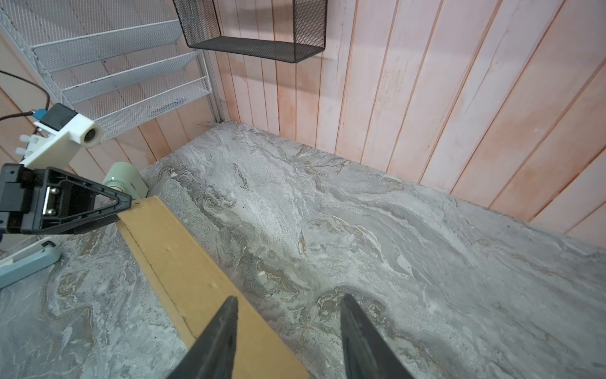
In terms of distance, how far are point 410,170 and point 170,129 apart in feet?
2.43

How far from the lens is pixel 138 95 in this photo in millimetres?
599

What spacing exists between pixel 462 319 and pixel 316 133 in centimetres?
48.1

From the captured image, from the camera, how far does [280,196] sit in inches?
20.01

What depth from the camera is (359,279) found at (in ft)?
1.19

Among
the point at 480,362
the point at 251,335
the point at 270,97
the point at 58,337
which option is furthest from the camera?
the point at 270,97

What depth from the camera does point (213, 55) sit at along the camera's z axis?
27.53 inches

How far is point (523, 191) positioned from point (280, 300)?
49.3cm

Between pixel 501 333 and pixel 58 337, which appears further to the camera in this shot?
pixel 58 337

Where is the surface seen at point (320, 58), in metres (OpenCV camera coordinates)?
(0.078, -0.281, 0.506)

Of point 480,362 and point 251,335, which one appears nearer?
point 251,335

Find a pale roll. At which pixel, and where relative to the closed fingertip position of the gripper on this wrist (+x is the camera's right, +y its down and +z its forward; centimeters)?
(126,178), offset (-35.8, -6.3, 38.0)

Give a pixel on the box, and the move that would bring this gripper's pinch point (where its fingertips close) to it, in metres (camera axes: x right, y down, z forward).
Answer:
(183, 256), offset (-0.109, 0.020, 0.130)

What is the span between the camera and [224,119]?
0.84m

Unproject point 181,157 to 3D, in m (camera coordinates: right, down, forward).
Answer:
(-0.323, -0.079, 0.650)

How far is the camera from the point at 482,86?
1.203 ft

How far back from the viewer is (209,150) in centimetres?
67.0

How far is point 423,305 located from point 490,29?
413 mm

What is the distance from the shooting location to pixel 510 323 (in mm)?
306
